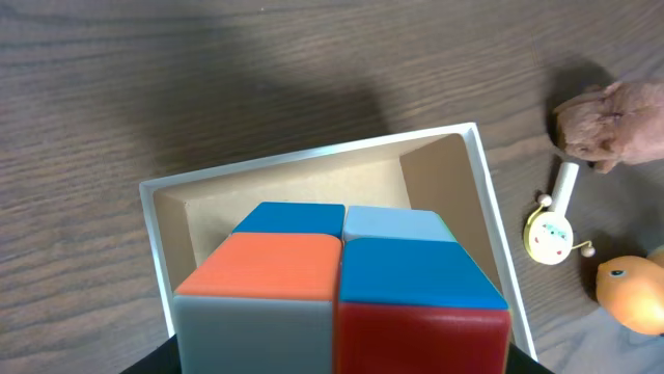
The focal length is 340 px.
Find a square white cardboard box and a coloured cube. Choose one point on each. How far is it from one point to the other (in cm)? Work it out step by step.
Square white cardboard box: pixel (416, 169), depth ≈ 26.9 cm
Coloured cube: pixel (371, 221), depth ≈ 8.6 cm
Gap in the image plane ≈ 6.0 cm
Depth gap = 26.9 − 8.6 = 18.3 cm
Distance = √(gap in the image plane² + depth gap²) = √(6.0² + 18.3²) = 19.3 cm
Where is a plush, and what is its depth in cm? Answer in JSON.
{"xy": [612, 118], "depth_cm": 29.0}
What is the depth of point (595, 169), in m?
0.350
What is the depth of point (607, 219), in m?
0.352
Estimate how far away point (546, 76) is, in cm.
35.3
